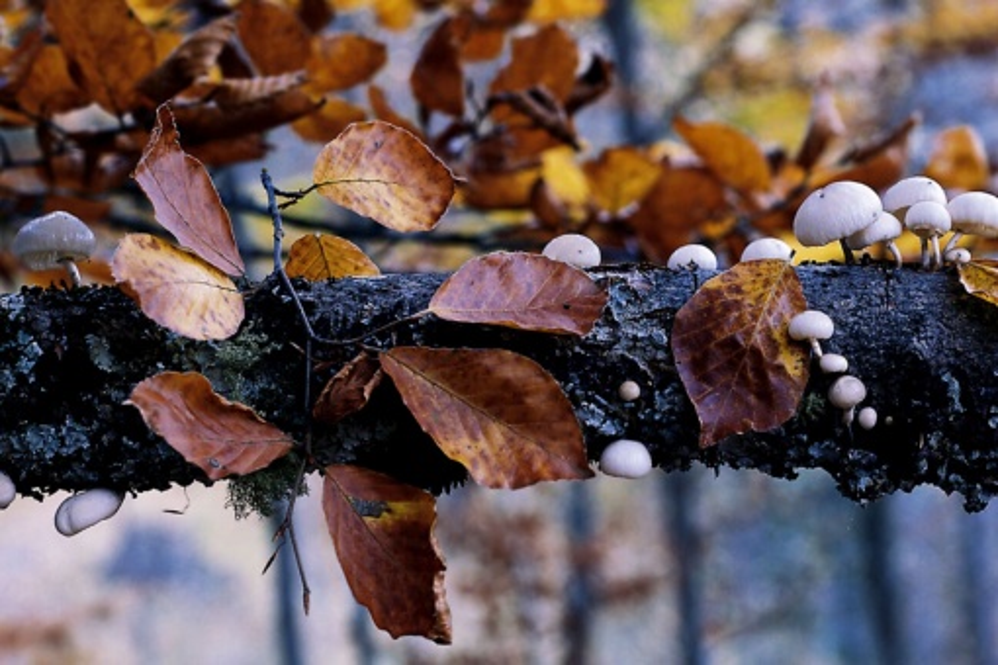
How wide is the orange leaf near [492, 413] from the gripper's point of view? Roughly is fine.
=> About 4 cm
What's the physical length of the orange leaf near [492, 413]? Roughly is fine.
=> About 7 cm
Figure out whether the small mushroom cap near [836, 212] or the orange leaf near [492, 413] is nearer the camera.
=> The orange leaf
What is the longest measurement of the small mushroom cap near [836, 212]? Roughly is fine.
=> About 3 cm
